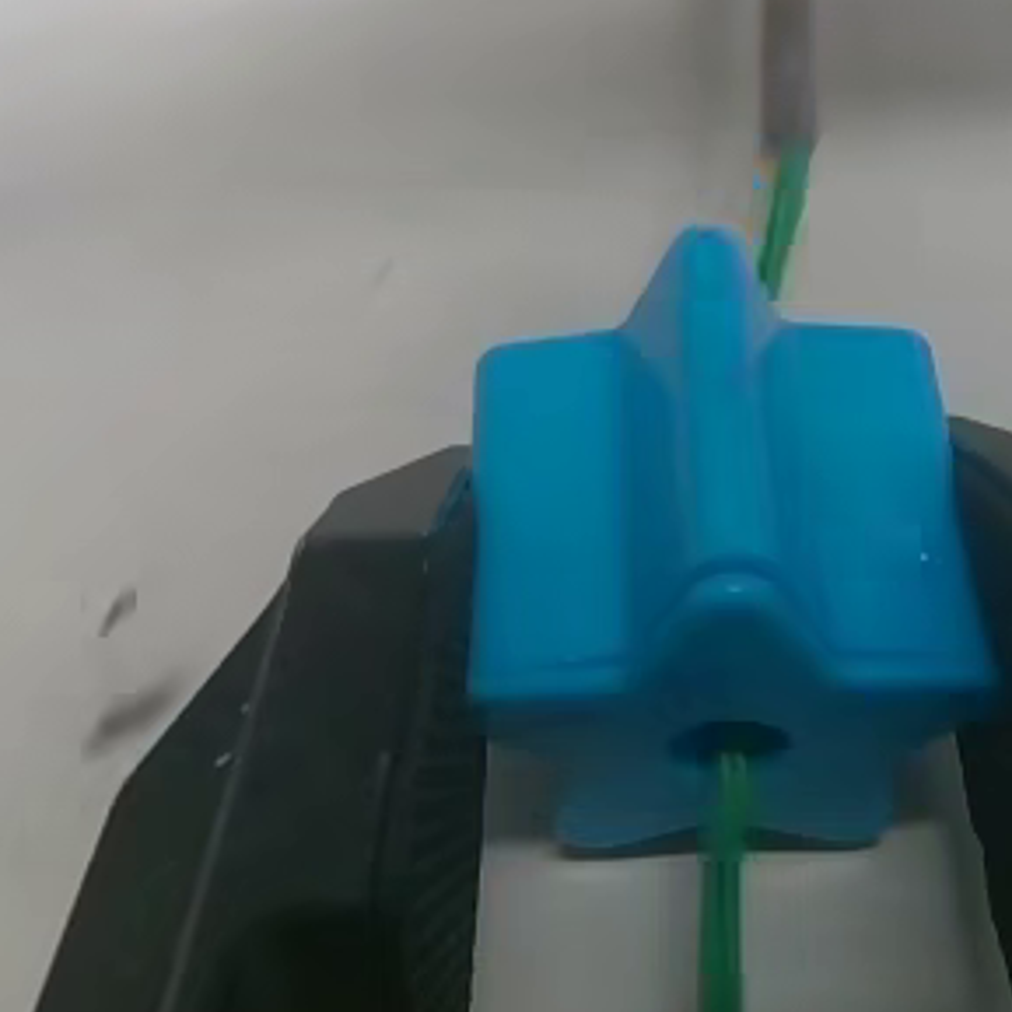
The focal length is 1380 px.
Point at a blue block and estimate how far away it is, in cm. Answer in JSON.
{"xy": [719, 551], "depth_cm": 7.3}
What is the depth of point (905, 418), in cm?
9.0
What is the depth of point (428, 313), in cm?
12.8
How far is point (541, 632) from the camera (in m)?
0.080
